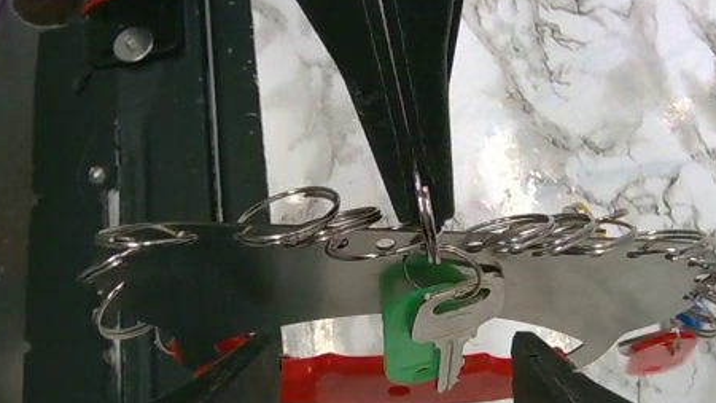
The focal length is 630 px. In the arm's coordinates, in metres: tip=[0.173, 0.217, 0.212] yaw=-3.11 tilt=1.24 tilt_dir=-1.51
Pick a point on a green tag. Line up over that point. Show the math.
Green tag: pixel (409, 362)
Spot straight below the gripper: (396, 353)
Error right in the picture ≈ 0.003 m
Error up in the picture ≈ -0.001 m
Picture right, in the arm's axes = (cos(yaw), sin(yaw)) = (cos(-3.11), sin(-3.11)) = (-1.000, -0.032)
Picture up, in the arm's axes = (-sin(yaw), cos(yaw)) = (0.032, -1.000)
Move = error right × picture right + error up × picture up = 0.003 × (-1.000, -0.032) + (-0.001) × (0.032, -1.000) = (-0.003, 0.001) m
New position = tip + move = (0.173, 0.217) + (-0.003, 0.001) = (0.170, 0.218) m
Distance to move = √((-0.003)² + 0.001²) = 0.003 m
Already lined up (within 0.02 m)? 0.003 < 0.02, so yes
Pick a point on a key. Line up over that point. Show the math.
Key: pixel (449, 322)
Spot straight below the gripper: (396, 353)
Error right in the picture ≈ 0.014 m
Error up in the picture ≈ 0.005 m
Picture right, in the arm's axes = (cos(yaw), sin(yaw)) = (cos(-3.11), sin(-3.11)) = (-1.000, -0.032)
Picture up, in the arm's axes = (-sin(yaw), cos(yaw)) = (0.032, -1.000)
Move = error right × picture right + error up × picture up = 0.014 × (-1.000, -0.032) + 0.005 × (0.032, -1.000) = (-0.014, -0.005) m
New position = tip + move = (0.173, 0.217) + (-0.014, -0.005) = (0.159, 0.212) m
Distance to move = √((-0.014)² + (-0.005)²) = 0.015 m
Already lined up (within 0.02 m)? 0.015 < 0.02, so yes
